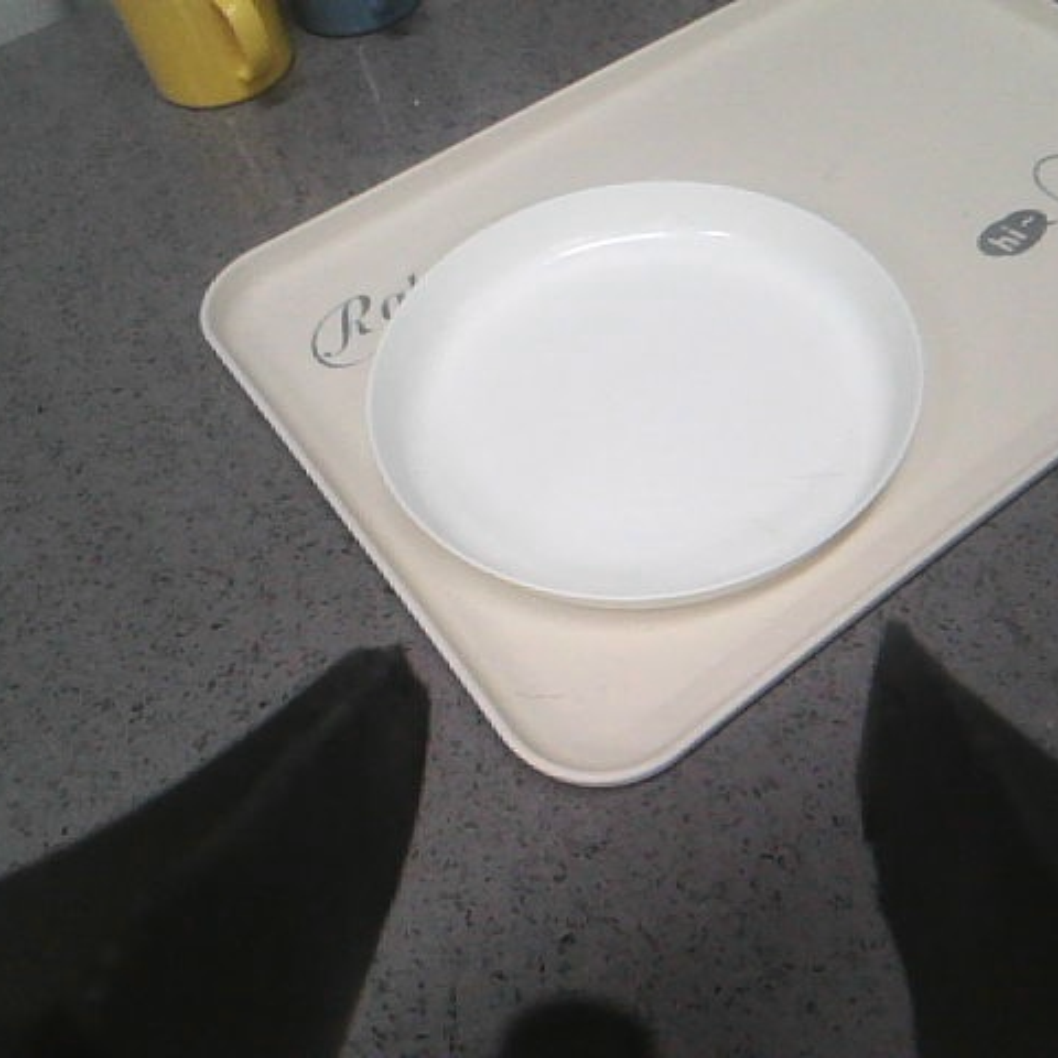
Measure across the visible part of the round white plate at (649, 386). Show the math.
True span ≈ 18.3 cm
Edges: (369, 394), (920, 394)
Span in the image = 920 - 369 = 551 px
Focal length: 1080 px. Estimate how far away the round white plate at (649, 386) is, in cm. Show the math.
Distance from the camera = focal length · true span / span in the image = 1080 · 18.3 / 551 = 35.9 cm
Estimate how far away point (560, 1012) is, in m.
0.265
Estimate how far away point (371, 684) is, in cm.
10.5
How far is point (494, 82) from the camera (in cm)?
50.7
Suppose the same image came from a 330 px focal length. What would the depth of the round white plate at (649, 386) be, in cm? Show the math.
Distance from the camera = focal length · true span / span in the image = 330 · 18.3 / 551 = 11.0 cm
